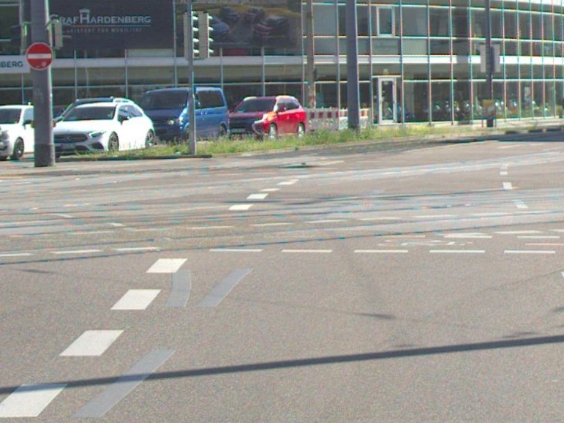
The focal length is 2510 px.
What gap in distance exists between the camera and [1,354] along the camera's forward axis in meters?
15.4

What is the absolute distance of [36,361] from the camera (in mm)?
15023

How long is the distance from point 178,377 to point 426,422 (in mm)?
2416

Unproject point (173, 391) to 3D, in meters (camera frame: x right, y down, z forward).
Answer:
(-0.58, 0.96, 13.45)

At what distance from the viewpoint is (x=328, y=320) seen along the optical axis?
17.4m

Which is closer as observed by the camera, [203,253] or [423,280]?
[423,280]

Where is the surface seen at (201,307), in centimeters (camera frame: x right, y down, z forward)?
(-58, 70, 1837)

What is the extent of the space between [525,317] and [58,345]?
11.4 ft

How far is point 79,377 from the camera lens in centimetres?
1426

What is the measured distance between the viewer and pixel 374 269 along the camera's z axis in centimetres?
2143

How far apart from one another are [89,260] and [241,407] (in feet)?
32.6

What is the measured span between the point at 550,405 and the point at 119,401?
2254 mm

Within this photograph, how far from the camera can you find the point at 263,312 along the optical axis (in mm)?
17967

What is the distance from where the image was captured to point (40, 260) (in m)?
22.5

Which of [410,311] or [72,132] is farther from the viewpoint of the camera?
[72,132]

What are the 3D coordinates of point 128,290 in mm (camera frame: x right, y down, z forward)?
(-1195, 615, 19575)

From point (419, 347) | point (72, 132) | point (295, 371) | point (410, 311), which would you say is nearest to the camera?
point (295, 371)

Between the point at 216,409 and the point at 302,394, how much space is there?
69cm

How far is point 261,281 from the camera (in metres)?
20.3

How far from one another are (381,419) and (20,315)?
6124 mm

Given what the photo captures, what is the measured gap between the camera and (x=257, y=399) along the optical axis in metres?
13.1

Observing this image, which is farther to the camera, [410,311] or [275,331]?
[410,311]

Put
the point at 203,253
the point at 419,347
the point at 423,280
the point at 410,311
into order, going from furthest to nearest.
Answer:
the point at 203,253 > the point at 423,280 > the point at 410,311 > the point at 419,347
